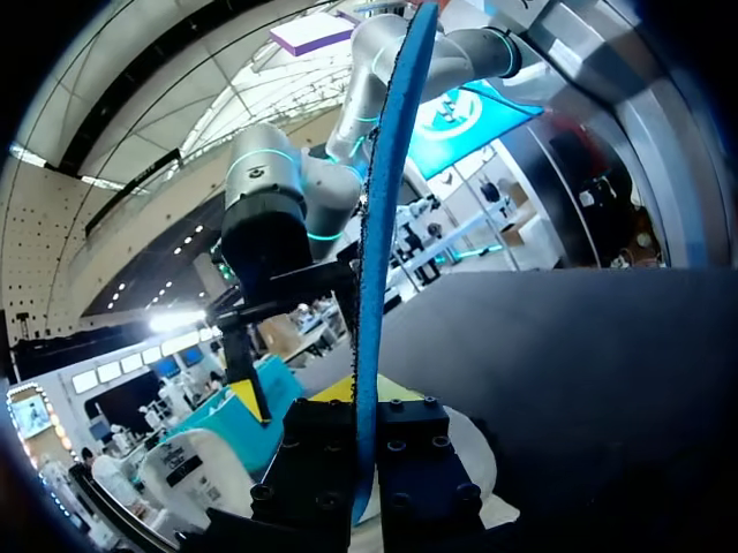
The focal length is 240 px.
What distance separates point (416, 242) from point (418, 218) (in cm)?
33.8

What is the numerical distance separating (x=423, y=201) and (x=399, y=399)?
10.100 ft

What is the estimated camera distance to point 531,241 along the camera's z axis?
154.4 cm

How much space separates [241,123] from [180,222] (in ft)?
10.023

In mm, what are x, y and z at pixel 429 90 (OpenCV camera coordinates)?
(100, -305, 289)

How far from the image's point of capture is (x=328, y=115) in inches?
196.13

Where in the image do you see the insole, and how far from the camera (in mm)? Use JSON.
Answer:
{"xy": [376, 252], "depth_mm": 62}

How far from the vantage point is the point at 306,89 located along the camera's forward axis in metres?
4.330

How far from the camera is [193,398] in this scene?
392.0 centimetres

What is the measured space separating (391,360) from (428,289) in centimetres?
46.8

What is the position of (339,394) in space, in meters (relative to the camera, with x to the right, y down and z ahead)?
(-0.011, 0.046, 0.092)

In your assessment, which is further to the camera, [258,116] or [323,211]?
[258,116]

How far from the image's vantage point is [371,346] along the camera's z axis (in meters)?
0.068

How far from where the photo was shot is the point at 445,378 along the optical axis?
321 millimetres

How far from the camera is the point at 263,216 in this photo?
0.151 metres

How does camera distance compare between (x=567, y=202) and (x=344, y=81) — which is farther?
(x=344, y=81)

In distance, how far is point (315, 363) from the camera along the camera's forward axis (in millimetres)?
934

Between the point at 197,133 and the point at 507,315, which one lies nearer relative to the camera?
the point at 507,315
